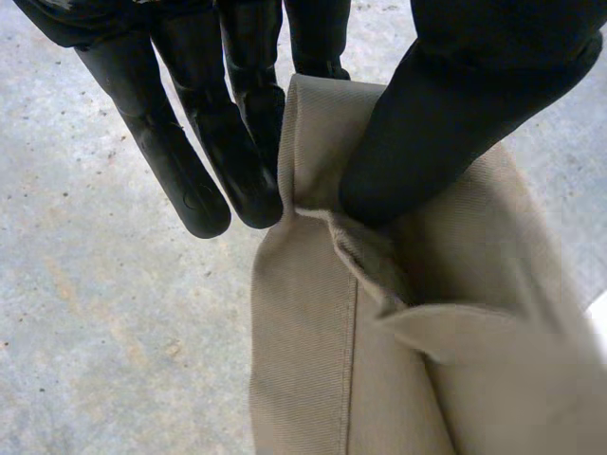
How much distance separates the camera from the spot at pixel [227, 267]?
67.8 centimeters

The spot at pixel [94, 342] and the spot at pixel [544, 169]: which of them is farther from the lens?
the spot at pixel [544, 169]

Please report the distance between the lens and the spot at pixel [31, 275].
61.8 centimeters

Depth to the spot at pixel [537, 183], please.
84.3 centimeters

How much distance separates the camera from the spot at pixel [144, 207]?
67.5 centimeters

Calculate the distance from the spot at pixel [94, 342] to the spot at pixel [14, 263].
18.9 centimeters

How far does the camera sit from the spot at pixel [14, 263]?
61.8 centimeters

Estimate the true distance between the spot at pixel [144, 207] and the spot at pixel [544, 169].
87.3 centimeters

